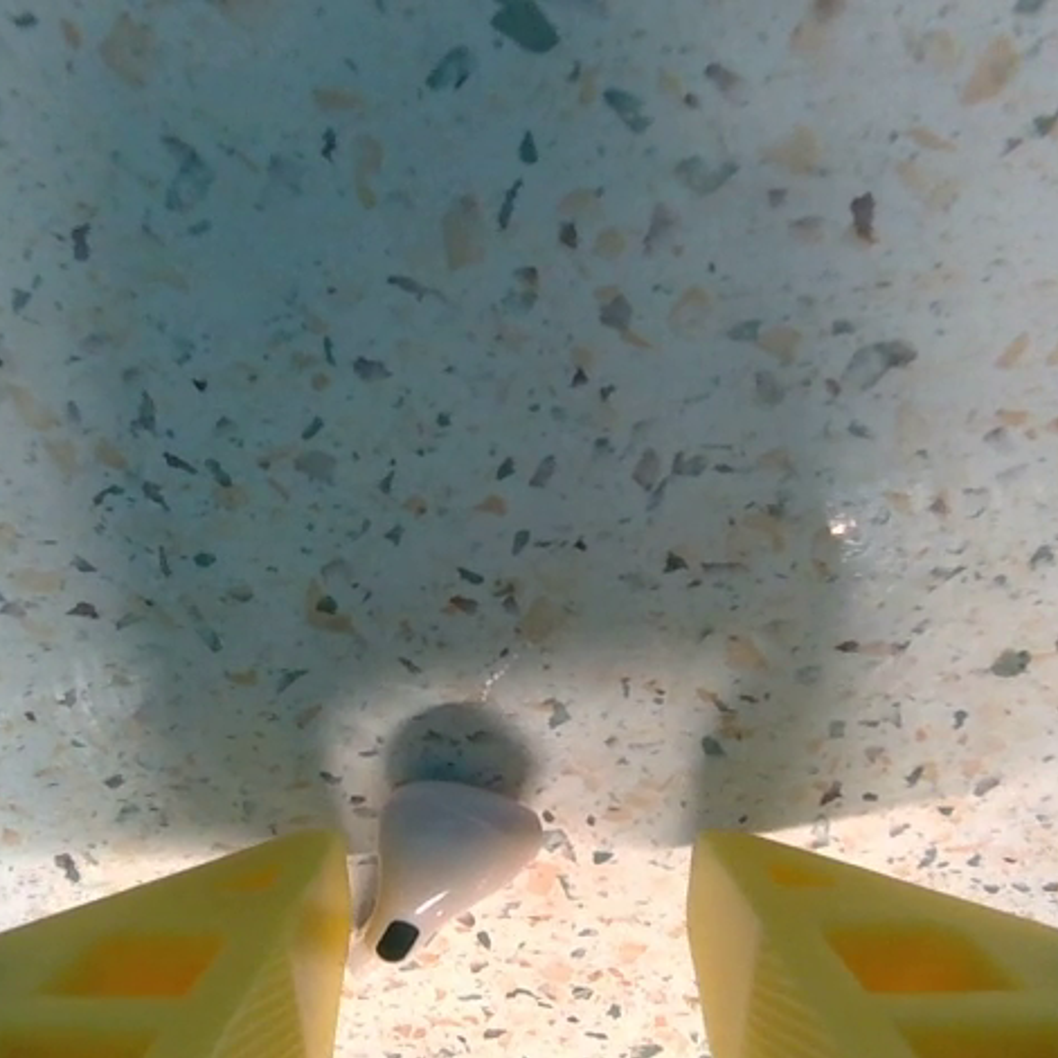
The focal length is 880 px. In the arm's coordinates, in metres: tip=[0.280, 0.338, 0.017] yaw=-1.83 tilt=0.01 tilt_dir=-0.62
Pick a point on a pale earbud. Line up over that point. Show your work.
Pale earbud: pixel (435, 854)
Spot straight below the gripper: (518, 876)
Gap right in the picture ≈ -0.008 m
Gap up in the picture ≈ 0.007 m
Picture right, in the arm's axes = (cos(yaw), sin(yaw)) = (cos(-1.83), sin(-1.83)) = (-0.256, -0.967)
Picture up, in the arm's axes = (-sin(yaw), cos(yaw)) = (0.967, -0.256)
Move = gap right × picture right + gap up × picture up = -0.008 × (-0.256, -0.967) + 0.007 × (0.967, -0.256) = (0.009, 0.006) m
New position = tip + move = (0.280, 0.338) + (0.009, 0.006) = (0.289, 0.344) m
Distance to move = √(0.009² + 0.006²) = 0.011 m
Lined up to begin with (within 0.02 m)? 0.011 < 0.02, so yes
